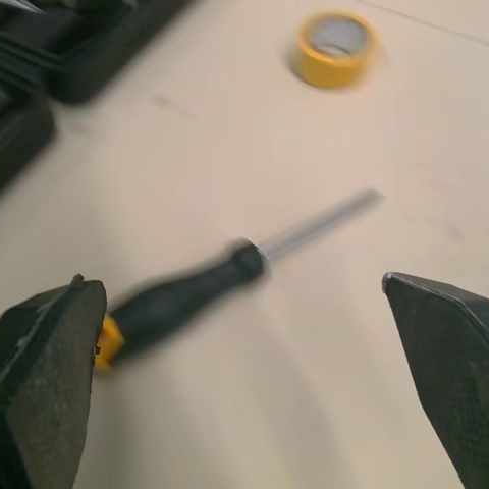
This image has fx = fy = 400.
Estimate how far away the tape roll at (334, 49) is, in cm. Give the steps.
Real size ≈ 4.3 cm
Edge pixels: (297, 49), (375, 49)
Apparent size = 375 - 297 = 78 px
Depth = focal length × real size / apparent size = 400 × 4.3 / 78 = 22.1 cm
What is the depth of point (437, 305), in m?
0.076
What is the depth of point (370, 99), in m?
0.224
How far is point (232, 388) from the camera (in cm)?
15.4
